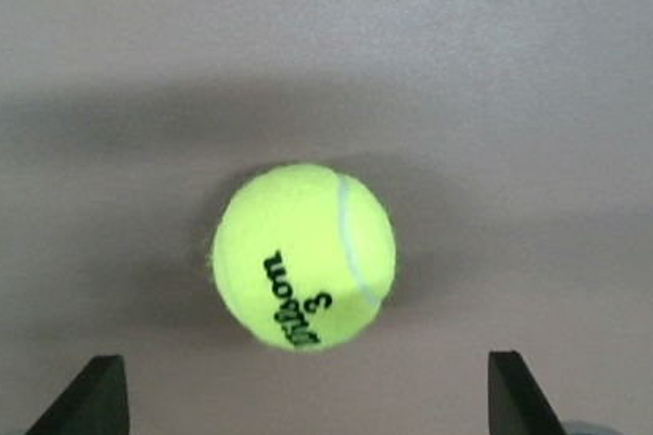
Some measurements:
**Question:** Which direction, up or down in its own view, must the hand go to point right at the tennis ball at (304, 238)?
**Answer:** Up, as the camera sees it.

**Question:** Please estimate how far the tennis ball at (304, 238) lies ahead of the gripper tips along its pointing axis. No need to be exact.
**Answer:** Roughly 45 mm ahead of the tips.

**Question:** State the lateral offset of the tennis ball at (304, 238) with respect to the gripper tips. No need to be exact.
**Answer:** Best guess: 4 mm to the left.

